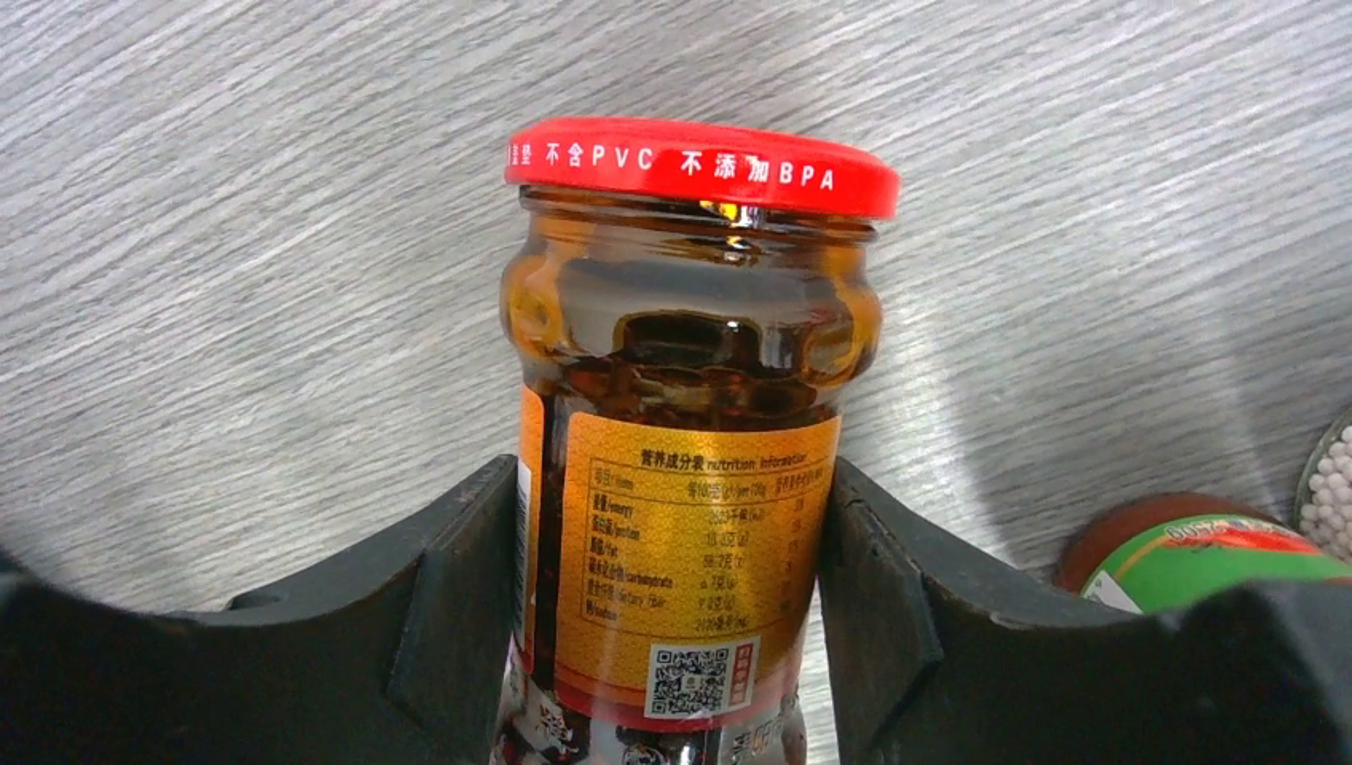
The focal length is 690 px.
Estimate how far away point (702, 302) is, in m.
0.091
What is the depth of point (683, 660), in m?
0.106
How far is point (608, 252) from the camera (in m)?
0.095
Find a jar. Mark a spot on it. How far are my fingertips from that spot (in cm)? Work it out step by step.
Where the fingertips would meet: at (664, 469), depth ≈ 14.9 cm
Jar: at (692, 314), depth ≈ 9.0 cm
Ahead = object depth - fingertip depth = 9.0 - 14.9 = -5.9 cm
Right of the fingertips ≈ 0.5 cm
Down from the fingertips ≈ -2.7 cm
Distance = sqrt(ahead^2 + right^2 + down^2) = sqrt((-5.9)^2 + 0.5^2 + (-2.7)^2) = 6.5 cm
